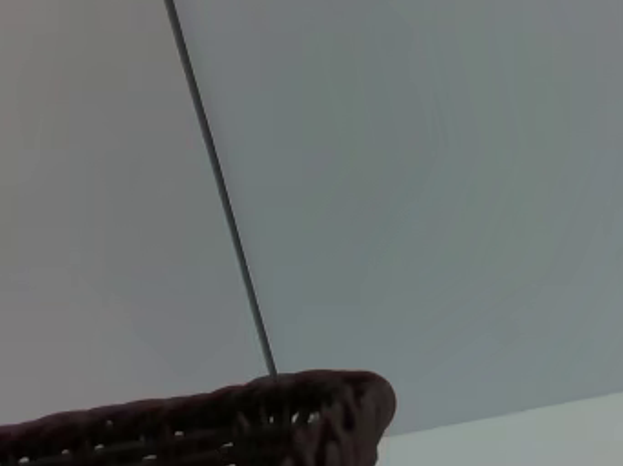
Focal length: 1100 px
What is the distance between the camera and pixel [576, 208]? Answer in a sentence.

The picture puts pixel [576, 208] at a depth of 488 millimetres.

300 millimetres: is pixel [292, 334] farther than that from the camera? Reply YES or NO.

YES

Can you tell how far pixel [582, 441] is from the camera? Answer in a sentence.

Relative to the camera, pixel [582, 441] sits at a depth of 487 millimetres.

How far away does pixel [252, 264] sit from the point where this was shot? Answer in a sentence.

The z-distance from the camera to pixel [252, 264] is 527 millimetres.

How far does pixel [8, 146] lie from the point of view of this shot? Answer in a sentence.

Pixel [8, 146] appears at a camera distance of 523 millimetres.

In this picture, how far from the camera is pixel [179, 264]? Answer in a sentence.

The camera depth at pixel [179, 264] is 529 millimetres.

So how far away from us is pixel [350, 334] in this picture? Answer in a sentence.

From the viewpoint of this photo, pixel [350, 334] is 531 millimetres away.

